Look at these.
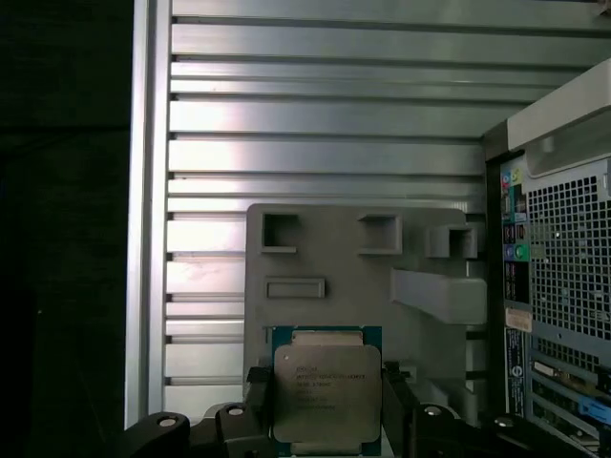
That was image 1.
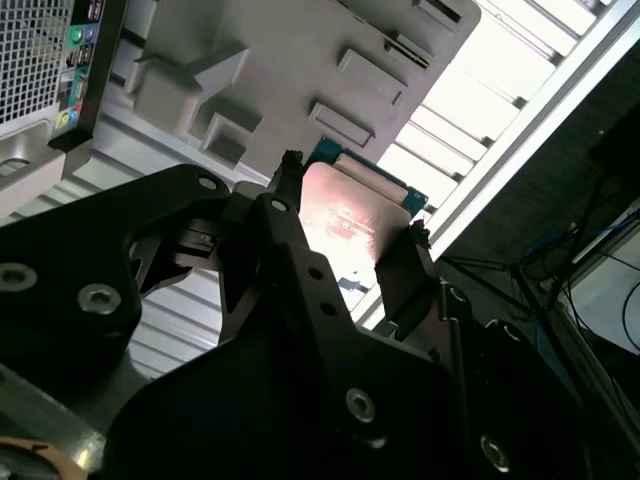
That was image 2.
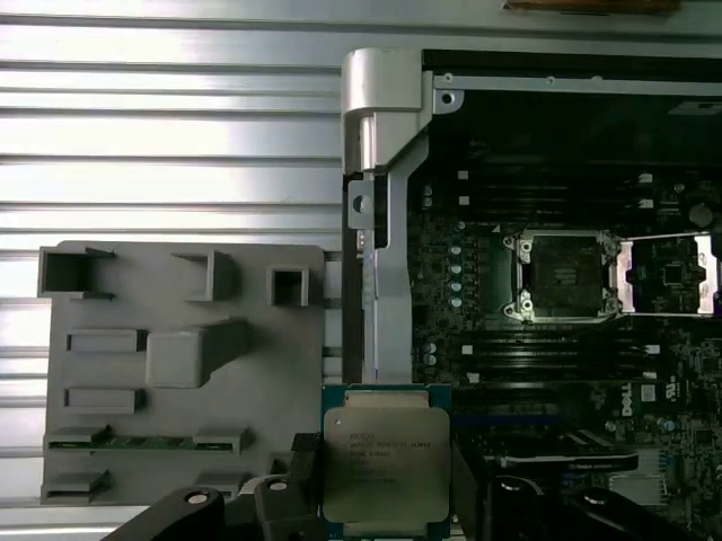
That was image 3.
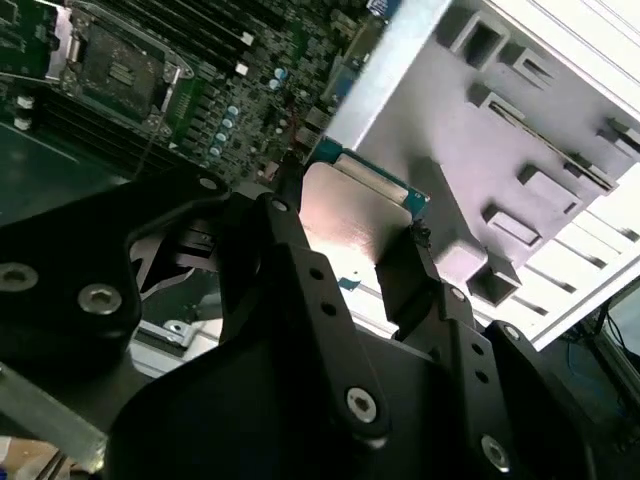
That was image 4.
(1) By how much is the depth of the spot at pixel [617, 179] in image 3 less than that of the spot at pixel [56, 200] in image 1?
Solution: 81.4 centimetres
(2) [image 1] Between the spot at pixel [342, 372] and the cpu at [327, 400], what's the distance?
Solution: approx. 1.2 centimetres
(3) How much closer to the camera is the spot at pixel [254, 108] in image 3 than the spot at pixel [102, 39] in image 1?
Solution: 82.2 centimetres
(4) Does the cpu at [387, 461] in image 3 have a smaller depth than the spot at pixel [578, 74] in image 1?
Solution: yes
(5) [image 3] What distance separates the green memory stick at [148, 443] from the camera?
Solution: approx. 34.4 centimetres
